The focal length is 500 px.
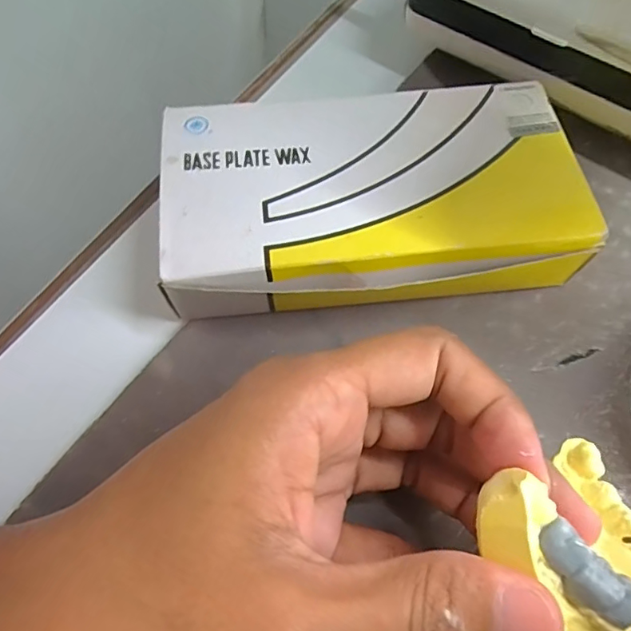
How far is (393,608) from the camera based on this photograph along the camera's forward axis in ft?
0.324

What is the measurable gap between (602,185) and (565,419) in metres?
0.109

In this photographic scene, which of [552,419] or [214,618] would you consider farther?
[552,419]

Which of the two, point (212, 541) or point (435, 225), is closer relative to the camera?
point (212, 541)

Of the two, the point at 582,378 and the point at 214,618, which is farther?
the point at 582,378

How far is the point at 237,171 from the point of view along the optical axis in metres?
0.182

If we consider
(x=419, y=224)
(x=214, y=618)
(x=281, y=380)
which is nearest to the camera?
(x=214, y=618)

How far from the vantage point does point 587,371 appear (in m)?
0.185

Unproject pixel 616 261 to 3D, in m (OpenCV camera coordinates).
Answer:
(0.123, -0.022, 0.206)

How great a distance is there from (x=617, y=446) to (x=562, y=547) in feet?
0.284

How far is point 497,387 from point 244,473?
6.5 centimetres

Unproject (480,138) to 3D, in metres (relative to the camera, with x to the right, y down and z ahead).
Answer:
(0.062, -0.066, 0.189)

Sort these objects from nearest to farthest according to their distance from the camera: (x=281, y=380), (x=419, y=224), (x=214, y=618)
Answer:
(x=214, y=618), (x=281, y=380), (x=419, y=224)

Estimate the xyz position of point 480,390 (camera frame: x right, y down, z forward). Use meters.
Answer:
(0.041, 0.019, 0.125)

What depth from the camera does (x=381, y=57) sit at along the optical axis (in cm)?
25.8

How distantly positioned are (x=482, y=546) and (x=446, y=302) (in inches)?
4.01

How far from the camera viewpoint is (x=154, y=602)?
0.092 metres

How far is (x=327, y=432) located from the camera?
117mm

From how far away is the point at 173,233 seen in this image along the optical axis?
6.67 inches

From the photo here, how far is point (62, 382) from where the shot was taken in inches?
8.61

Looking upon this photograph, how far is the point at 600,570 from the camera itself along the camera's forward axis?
0.106 metres
